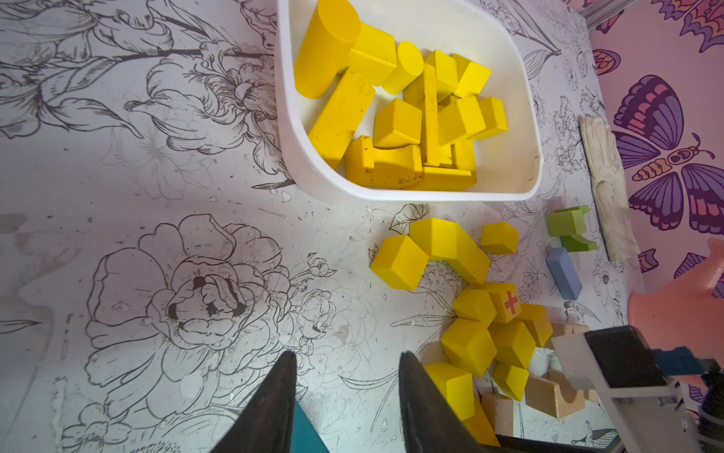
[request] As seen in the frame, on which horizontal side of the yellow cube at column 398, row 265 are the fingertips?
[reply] left
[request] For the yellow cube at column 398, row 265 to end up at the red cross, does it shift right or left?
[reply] right
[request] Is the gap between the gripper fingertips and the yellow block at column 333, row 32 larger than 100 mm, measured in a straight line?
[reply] yes
